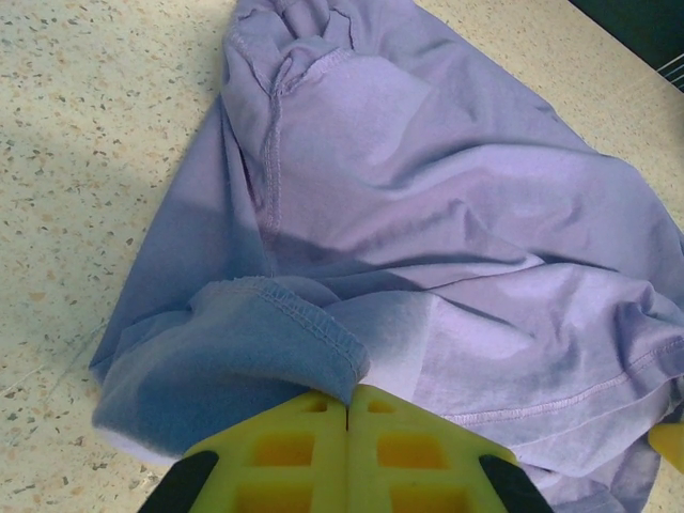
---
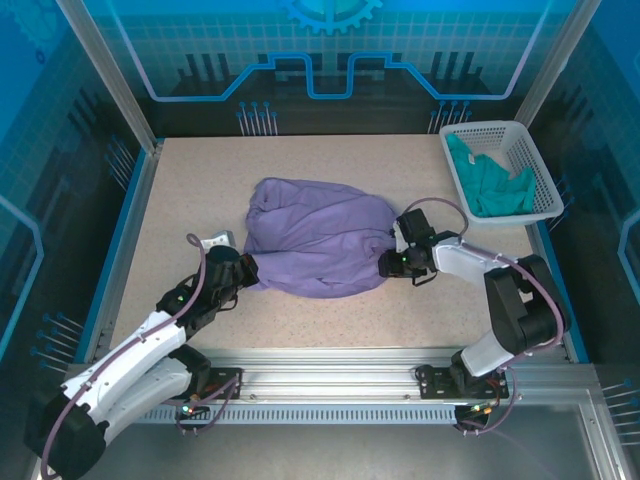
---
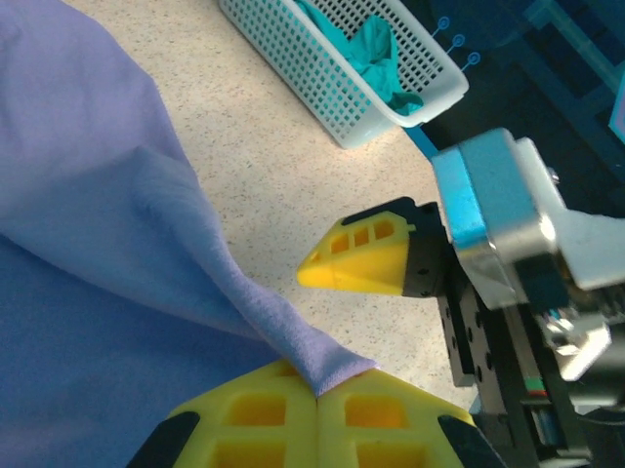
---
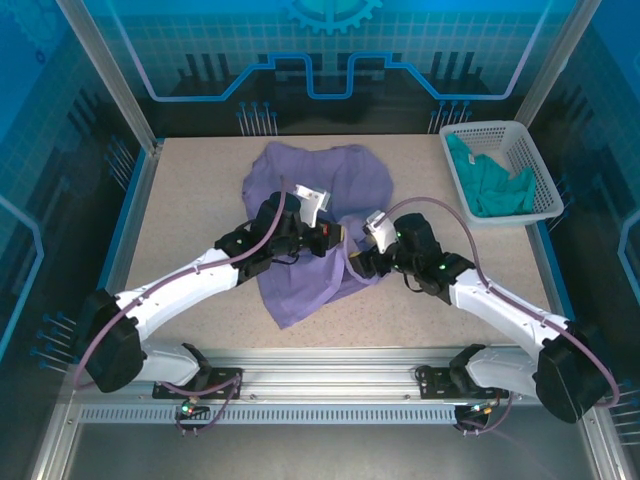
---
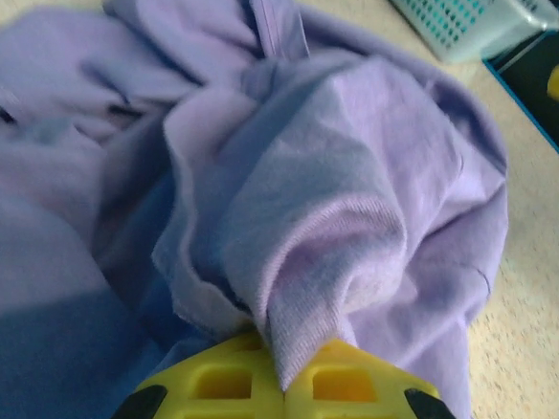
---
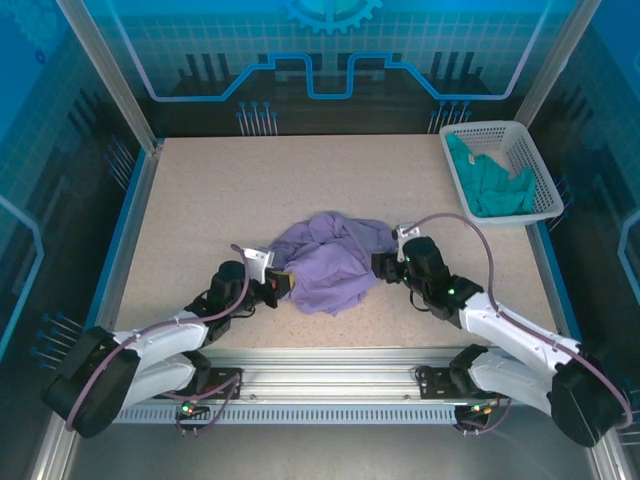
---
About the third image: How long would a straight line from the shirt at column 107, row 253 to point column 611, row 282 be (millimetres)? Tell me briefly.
Somewhere around 264 mm.

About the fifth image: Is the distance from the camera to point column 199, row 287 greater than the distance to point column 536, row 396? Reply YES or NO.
NO

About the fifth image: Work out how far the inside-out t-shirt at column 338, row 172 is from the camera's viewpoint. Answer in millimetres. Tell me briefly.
Close to 85 mm.

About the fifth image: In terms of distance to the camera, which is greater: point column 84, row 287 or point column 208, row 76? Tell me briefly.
The more distant is point column 208, row 76.

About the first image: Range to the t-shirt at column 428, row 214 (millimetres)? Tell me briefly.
It's 268 mm away.

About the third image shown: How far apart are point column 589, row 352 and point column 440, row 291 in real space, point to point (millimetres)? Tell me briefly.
Somewhere around 83 mm.

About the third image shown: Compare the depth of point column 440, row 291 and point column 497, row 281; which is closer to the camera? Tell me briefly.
Point column 497, row 281 is the nearer one.

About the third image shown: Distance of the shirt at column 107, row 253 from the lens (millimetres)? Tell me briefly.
Its depth is about 252 mm.

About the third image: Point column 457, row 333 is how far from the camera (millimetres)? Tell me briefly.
Looks like 185 mm.

